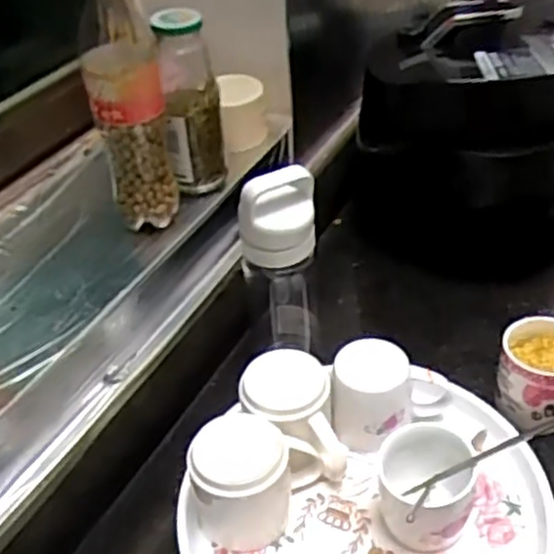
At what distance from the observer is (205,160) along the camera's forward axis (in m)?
0.68

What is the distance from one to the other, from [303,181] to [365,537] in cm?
31.0

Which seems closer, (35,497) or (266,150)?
(35,497)

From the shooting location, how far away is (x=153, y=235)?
2.185 ft

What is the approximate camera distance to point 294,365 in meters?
0.62

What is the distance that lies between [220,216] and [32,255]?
0.18m

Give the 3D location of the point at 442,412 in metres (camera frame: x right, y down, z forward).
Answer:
(0.158, 0.130, 0.661)

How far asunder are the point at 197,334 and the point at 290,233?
174mm

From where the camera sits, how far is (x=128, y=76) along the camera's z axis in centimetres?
57.0

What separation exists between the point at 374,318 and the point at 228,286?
0.629ft

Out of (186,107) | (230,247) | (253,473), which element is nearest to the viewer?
(253,473)

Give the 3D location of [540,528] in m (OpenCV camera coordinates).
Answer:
(0.221, 0.210, 0.573)

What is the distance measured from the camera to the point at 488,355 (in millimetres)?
737

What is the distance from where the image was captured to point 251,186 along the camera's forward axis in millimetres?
593

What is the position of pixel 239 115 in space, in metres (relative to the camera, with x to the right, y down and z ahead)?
(-0.038, -0.167, 0.740)

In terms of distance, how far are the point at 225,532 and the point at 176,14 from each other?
0.45 metres

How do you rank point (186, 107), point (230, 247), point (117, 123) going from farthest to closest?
point (230, 247)
point (186, 107)
point (117, 123)

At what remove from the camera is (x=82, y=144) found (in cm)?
75.8

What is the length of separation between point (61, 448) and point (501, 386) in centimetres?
39.5

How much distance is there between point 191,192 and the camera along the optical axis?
0.70 m

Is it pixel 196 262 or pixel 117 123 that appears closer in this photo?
pixel 117 123

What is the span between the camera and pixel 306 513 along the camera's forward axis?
60.1 centimetres
